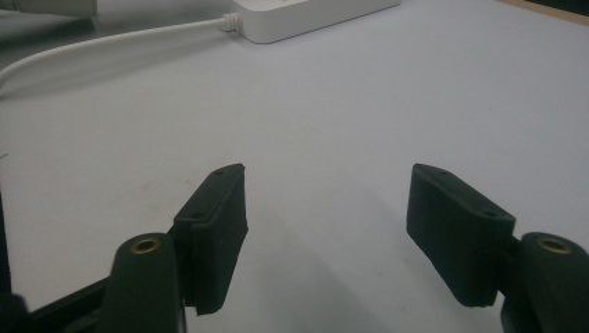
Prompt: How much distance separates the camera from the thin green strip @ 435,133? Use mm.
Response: thin green strip not visible

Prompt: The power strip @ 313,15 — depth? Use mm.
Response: 294 mm

